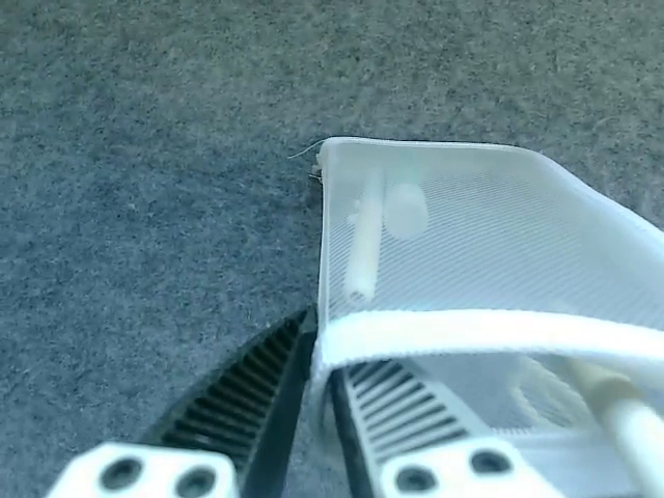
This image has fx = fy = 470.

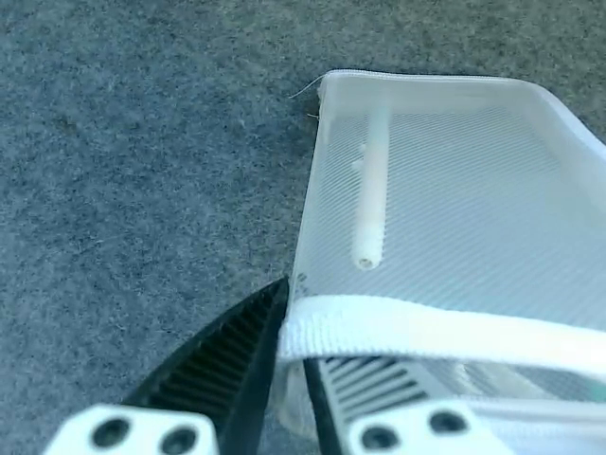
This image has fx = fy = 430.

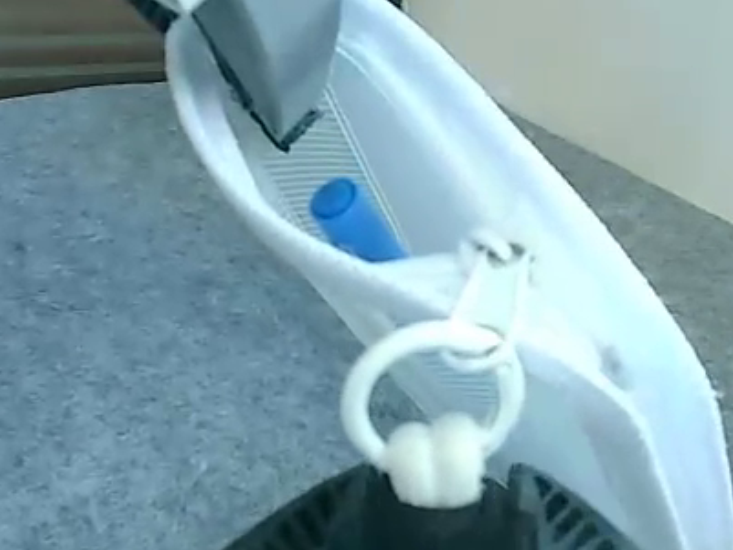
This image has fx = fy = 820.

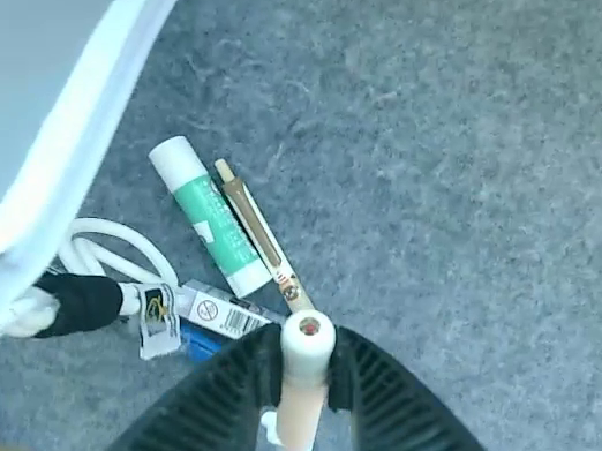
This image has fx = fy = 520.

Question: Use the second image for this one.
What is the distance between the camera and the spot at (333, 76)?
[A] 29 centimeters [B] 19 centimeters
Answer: [A] 29 centimeters

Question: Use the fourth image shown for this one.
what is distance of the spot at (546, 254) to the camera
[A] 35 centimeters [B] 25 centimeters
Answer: [B] 25 centimeters

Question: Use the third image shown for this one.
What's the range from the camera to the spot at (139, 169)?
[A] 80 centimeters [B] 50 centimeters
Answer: [B] 50 centimeters

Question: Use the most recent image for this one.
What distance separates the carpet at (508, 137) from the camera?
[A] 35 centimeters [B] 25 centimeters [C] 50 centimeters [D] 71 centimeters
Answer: [B] 25 centimeters

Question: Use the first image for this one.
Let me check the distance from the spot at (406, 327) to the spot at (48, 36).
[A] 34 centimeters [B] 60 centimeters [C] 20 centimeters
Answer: [A] 34 centimeters

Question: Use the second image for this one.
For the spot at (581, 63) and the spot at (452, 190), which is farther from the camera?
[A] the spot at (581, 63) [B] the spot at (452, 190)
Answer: [A] the spot at (581, 63)

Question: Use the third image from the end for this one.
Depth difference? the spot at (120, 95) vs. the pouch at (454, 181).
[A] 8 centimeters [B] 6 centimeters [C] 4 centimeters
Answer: [C] 4 centimeters

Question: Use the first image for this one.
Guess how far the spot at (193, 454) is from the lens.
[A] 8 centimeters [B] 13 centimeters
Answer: [A] 8 centimeters

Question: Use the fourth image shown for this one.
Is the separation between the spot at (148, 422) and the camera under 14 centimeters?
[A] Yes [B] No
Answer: [A] Yes

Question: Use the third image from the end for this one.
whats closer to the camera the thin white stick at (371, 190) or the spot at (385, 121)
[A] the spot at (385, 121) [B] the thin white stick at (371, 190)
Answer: [B] the thin white stick at (371, 190)

